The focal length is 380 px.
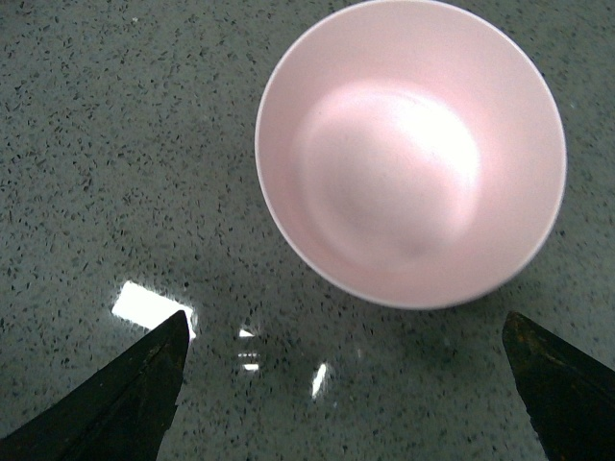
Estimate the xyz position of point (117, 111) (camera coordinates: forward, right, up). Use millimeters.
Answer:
(180, -90, 58)

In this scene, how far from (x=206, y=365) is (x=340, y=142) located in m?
0.120

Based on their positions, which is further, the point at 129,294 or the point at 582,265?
the point at 582,265

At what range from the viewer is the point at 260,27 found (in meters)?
0.191

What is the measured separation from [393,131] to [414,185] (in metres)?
0.029

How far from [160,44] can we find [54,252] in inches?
4.32

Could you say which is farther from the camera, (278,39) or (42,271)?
(278,39)

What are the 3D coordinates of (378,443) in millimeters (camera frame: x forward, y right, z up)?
(171, 32, -93)

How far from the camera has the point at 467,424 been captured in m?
0.174

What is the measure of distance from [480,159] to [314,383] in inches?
5.07

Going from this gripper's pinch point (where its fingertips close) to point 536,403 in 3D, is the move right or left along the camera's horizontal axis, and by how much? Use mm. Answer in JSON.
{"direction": "right", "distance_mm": 45}

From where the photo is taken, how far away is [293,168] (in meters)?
0.173

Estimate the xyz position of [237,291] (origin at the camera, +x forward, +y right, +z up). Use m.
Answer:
(0.174, -0.032, -0.026)

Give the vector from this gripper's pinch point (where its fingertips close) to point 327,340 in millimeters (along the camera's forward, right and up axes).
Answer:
(74, 1, -25)

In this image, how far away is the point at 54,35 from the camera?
0.595 ft

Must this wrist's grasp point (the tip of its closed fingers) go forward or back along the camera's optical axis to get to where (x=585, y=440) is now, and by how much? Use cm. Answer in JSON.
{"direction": "back", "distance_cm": 2.6}

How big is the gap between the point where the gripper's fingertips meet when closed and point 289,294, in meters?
0.077

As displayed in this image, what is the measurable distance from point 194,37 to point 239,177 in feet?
0.242

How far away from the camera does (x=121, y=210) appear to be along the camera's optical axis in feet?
0.572

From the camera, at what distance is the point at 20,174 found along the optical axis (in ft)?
0.567

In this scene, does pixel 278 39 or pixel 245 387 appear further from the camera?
pixel 278 39

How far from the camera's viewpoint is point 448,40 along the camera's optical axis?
0.158m

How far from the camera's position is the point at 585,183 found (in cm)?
19.6

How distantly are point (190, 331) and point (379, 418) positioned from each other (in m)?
0.093

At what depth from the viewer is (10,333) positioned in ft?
0.540
